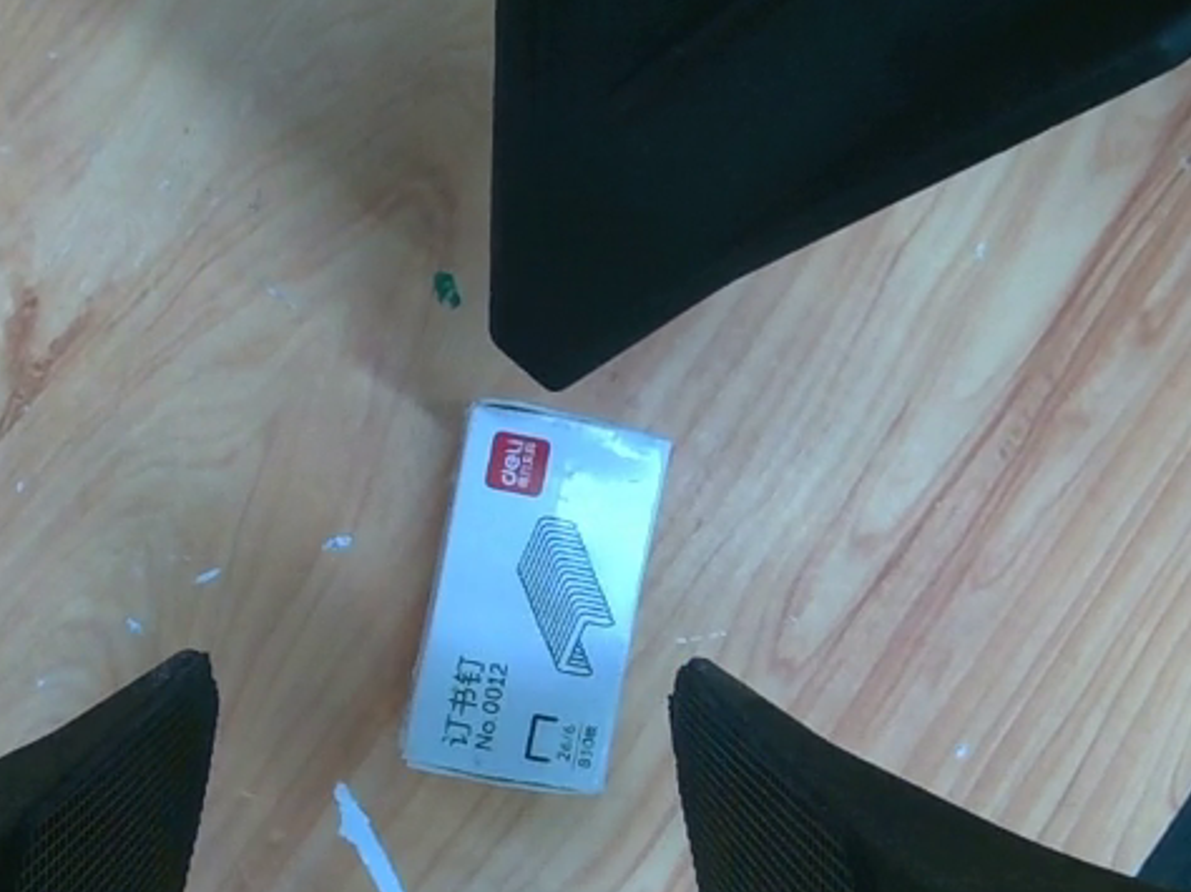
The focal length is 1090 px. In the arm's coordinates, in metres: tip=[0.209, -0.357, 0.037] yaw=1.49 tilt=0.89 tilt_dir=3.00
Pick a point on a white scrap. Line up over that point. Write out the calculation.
White scrap: at (358, 827)
Spot straight below the gripper: (437, 671)
Error right in the picture ≈ -0.012 m
Error up in the picture ≈ -0.028 m
Picture right, in the arm's axes = (cos(yaw), sin(yaw)) = (cos(1.49), sin(1.49)) = (0.081, 0.997)
Picture up, in the arm's axes = (-sin(yaw), cos(yaw)) = (-0.997, 0.081)
Move = error right × picture right + error up × picture up = -0.012 × (0.081, 0.997) + (-0.028) × (-0.997, 0.081) = (0.027, -0.014) m
Target = tip + move = (0.209, -0.357) + (0.027, -0.014) = (0.236, -0.371) m
Distance to move = √(0.027² + (-0.014)²) = 0.030 m
Lined up before moving (within 0.02 m)? 0.030 ≥ 0.02, so no
